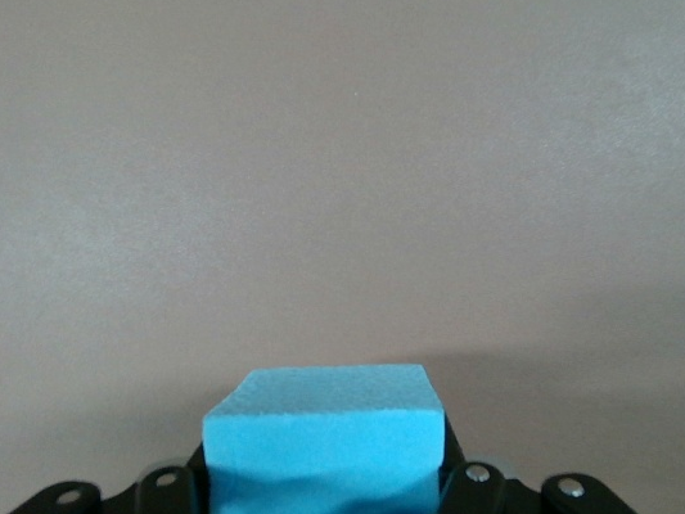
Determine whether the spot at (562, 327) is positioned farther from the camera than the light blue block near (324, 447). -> Yes.
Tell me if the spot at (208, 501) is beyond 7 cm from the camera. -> Yes.
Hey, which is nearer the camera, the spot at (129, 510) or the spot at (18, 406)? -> The spot at (129, 510).
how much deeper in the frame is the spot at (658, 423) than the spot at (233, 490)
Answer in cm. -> Roughly 10.7 cm.
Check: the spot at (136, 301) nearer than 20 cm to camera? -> No.
